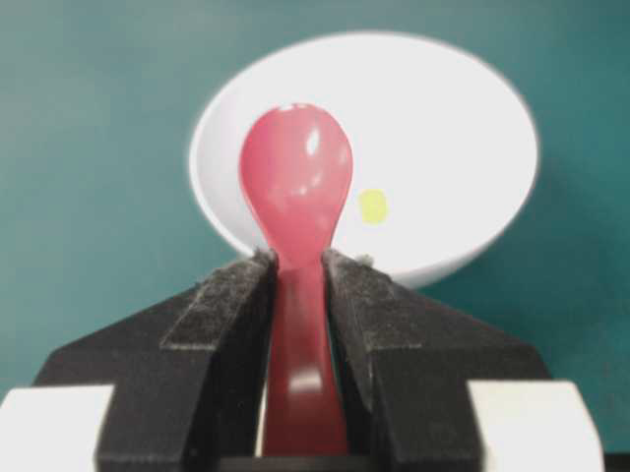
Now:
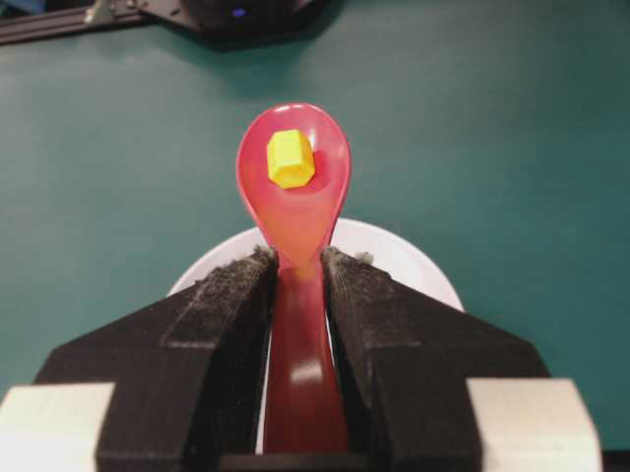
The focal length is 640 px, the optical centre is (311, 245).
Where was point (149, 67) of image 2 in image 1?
out of view
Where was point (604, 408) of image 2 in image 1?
out of view
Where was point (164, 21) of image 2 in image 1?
out of view
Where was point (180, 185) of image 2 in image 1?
[207, 37]
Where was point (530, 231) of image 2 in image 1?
[577, 78]
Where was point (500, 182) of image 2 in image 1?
[545, 34]
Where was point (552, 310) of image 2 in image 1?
[603, 149]
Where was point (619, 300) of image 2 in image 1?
out of view
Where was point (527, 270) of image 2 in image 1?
[575, 114]
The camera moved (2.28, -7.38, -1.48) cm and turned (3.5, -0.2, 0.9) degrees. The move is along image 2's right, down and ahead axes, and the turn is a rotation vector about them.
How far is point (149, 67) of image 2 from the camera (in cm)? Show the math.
In image 1: out of view, so can't triangulate
Depth by eye ≈ 58.3 cm
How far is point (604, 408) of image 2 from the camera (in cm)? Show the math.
In image 1: out of view, so can't triangulate
Depth by eye ≈ 33.7 cm
